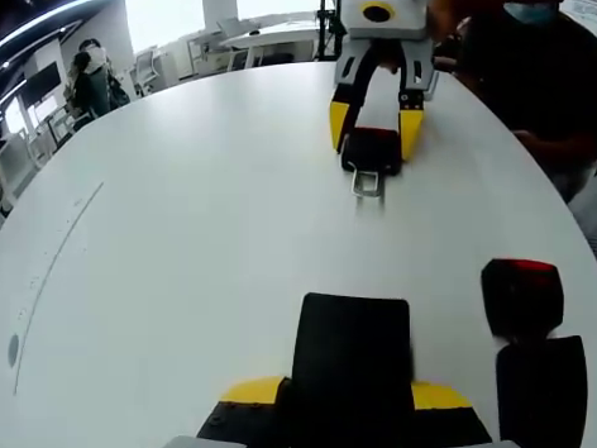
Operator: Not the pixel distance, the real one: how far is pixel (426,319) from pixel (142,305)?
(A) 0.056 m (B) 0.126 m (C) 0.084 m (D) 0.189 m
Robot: D
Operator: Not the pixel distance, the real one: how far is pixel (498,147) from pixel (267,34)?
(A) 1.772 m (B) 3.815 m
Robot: A
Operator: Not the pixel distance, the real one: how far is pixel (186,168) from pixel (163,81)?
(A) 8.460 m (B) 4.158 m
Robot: B
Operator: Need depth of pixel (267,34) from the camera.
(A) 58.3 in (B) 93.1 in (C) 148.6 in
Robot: A
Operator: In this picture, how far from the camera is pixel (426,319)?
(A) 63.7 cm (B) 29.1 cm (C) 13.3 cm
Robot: C
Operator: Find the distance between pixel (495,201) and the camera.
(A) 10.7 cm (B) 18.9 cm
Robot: B
